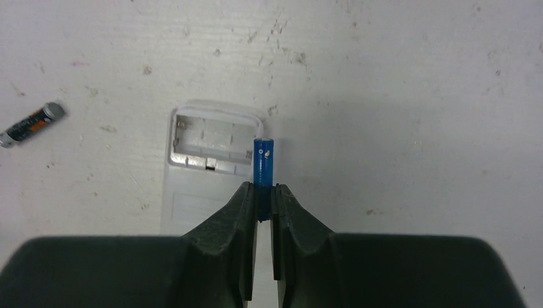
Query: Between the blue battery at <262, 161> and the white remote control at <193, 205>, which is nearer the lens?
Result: the blue battery
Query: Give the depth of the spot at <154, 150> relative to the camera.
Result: 17.4 centimeters
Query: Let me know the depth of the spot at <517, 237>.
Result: 17.8 centimeters
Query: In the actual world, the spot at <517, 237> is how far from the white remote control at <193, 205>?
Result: 21.2 centimeters
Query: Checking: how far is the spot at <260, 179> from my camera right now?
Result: 14.0 centimeters
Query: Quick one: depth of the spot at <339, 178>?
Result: 17.4 centimeters
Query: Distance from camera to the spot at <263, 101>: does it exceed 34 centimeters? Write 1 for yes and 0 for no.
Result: 0
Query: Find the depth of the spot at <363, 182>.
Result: 17.4 centimeters
